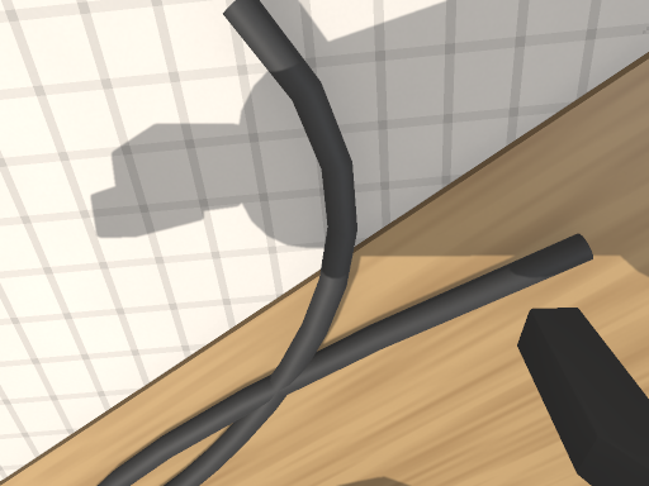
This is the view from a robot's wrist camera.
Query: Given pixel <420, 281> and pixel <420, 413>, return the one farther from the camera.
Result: Pixel <420, 413> is farther.
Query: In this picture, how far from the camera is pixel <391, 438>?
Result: I'd estimate 0.139 m.
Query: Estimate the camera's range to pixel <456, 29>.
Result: 0.090 m or so.
